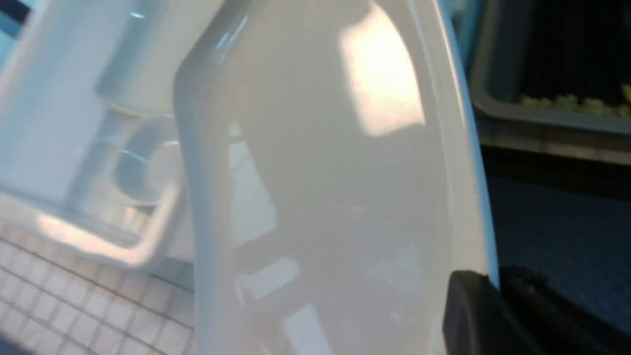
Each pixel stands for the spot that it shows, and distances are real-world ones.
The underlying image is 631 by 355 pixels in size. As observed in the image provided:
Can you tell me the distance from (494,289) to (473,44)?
39.9 centimetres

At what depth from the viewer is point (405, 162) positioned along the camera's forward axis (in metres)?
0.141

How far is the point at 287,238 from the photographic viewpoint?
0.176 metres

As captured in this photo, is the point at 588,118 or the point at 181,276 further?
the point at 181,276

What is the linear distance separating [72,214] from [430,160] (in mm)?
671

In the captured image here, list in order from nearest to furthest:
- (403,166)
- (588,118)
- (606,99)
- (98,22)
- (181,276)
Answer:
(403,166), (588,118), (606,99), (181,276), (98,22)

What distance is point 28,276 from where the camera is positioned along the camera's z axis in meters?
0.657

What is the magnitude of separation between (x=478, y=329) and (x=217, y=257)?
0.137 meters

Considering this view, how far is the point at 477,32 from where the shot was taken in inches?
17.59

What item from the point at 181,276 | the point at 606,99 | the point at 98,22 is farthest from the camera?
the point at 98,22

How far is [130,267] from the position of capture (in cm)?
41.7

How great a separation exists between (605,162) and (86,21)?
74.5 cm

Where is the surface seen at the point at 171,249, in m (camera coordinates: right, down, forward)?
(-0.161, 0.067, 0.473)

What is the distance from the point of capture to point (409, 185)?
0.142 meters

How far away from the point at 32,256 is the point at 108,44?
1.176 ft

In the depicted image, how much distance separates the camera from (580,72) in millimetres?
455

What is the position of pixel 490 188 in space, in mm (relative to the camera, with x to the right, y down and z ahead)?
(168, 3, 453)

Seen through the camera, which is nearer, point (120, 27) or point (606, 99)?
point (606, 99)

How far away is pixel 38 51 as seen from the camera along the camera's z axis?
0.665 m

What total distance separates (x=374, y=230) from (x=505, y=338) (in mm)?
72

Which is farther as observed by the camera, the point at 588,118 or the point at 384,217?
the point at 588,118

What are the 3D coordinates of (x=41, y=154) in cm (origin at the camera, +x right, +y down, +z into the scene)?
(-43.4, -4.8, 69.0)

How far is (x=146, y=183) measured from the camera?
59.5cm
